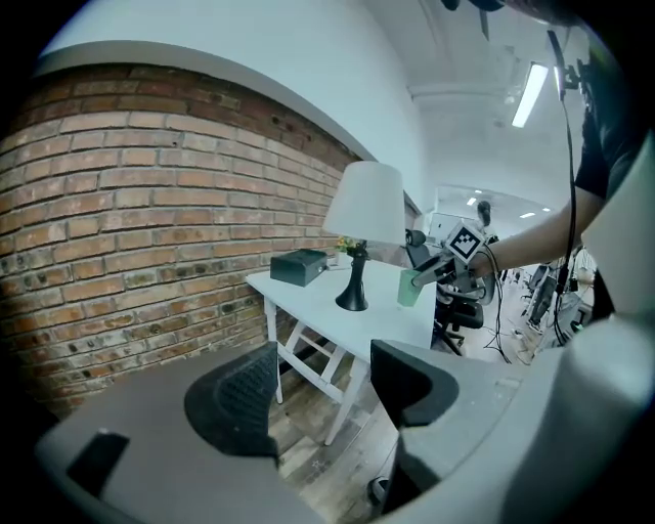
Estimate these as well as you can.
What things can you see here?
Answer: A white table, a lamp, a dark box, a small plant, a green cup, grippers, a person's arm, a brick wall and a wooden floor.
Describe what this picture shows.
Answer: A gripper's wide-angle view shows a white table by a brick wall with a lamp, a dark box and a small plant on it, while a person's arm and another gripper are beside a green cup.
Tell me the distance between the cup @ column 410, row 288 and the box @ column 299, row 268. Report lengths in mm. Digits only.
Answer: 343
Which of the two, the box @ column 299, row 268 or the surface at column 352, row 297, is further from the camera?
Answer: box @ column 299, row 268
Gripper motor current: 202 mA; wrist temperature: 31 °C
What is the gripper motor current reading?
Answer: 202 mA
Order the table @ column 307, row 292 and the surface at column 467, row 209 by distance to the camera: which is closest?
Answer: table @ column 307, row 292
